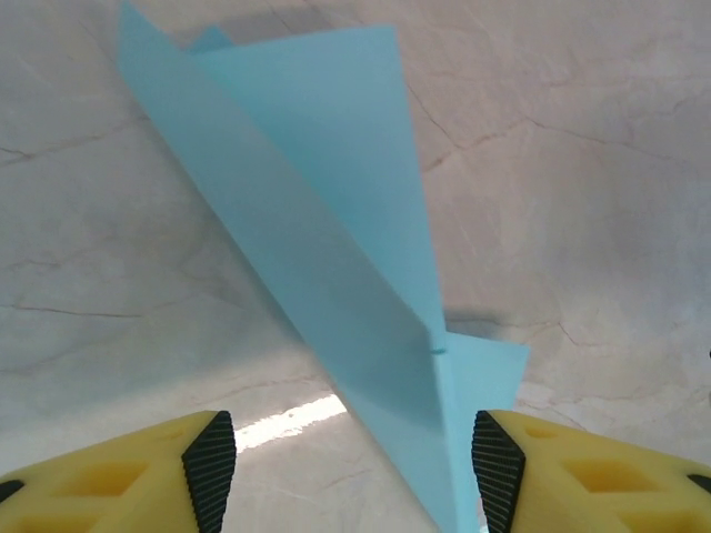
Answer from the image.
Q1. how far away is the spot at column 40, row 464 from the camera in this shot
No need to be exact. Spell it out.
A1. Seven centimetres.

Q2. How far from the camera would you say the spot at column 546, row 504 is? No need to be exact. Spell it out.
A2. Six centimetres.

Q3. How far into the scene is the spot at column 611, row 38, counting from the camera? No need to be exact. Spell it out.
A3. Nineteen centimetres.

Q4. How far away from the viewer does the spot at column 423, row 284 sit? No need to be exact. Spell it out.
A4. Sixteen centimetres.

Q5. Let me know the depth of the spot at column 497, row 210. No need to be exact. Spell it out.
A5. Seventeen centimetres.

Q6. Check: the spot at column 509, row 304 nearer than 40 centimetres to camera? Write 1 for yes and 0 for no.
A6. 1

